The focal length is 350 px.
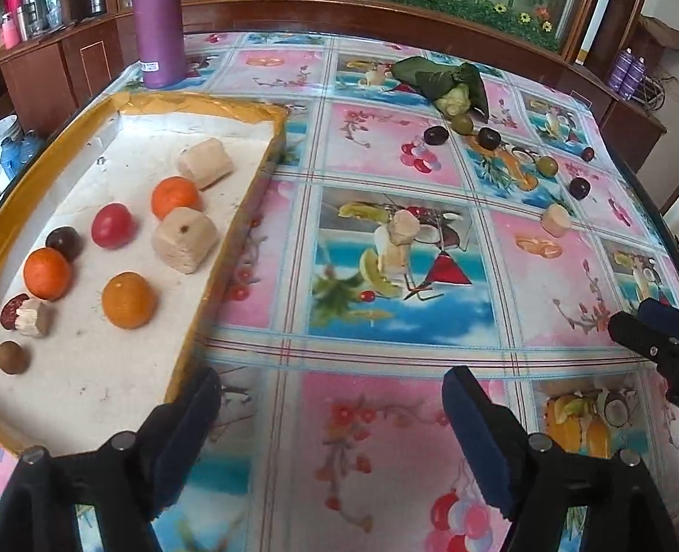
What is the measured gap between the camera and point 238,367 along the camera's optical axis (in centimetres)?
17.9

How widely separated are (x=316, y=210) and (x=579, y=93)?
144.4 cm

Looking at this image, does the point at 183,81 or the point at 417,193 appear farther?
the point at 183,81

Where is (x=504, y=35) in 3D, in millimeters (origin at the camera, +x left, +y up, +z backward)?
(-629, 904, -959)

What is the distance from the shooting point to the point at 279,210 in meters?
0.248

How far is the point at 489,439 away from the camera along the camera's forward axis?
0.075 metres

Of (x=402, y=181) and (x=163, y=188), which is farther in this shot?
(x=402, y=181)

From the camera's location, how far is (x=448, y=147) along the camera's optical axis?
0.332m

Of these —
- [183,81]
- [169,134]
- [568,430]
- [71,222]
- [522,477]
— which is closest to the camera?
[522,477]

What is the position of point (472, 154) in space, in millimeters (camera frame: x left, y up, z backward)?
(-142, 129, -332)

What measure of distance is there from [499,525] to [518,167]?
0.345 metres

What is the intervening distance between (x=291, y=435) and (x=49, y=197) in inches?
10.51

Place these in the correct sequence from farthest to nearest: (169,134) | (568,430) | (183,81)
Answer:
(183,81) → (169,134) → (568,430)

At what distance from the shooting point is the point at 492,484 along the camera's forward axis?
6.8cm

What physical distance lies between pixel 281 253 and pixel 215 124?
0.151 metres

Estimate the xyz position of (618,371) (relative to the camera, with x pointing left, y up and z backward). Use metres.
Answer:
(-0.225, -0.076, -0.203)

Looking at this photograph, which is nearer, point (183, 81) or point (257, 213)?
point (257, 213)

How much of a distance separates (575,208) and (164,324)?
401 millimetres

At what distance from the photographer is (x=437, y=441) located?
0.548 feet

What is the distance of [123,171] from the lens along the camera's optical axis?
252 mm

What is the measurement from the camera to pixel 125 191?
24.0cm

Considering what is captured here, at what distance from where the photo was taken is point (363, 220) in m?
0.252

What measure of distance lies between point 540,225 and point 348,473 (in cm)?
26.7
